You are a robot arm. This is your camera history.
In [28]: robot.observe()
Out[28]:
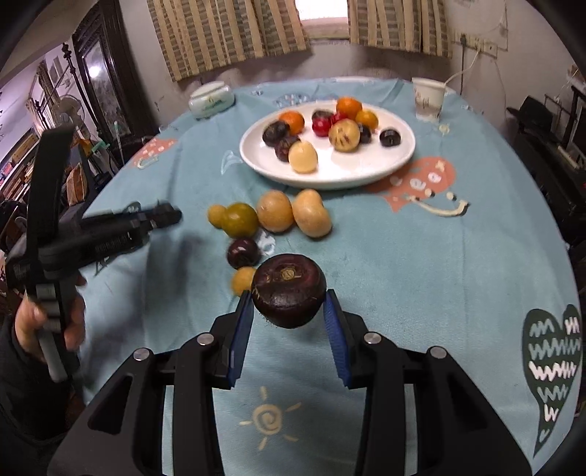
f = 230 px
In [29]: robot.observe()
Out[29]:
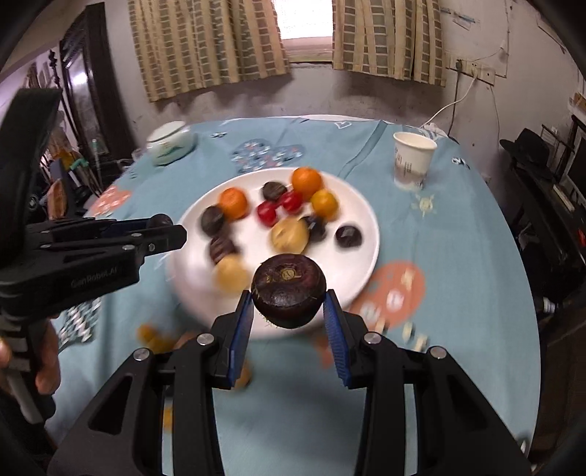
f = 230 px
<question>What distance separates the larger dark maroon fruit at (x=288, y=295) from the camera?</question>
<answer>0.110 m</answer>
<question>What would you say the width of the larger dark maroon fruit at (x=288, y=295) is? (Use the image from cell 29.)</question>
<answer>0.039 m</answer>
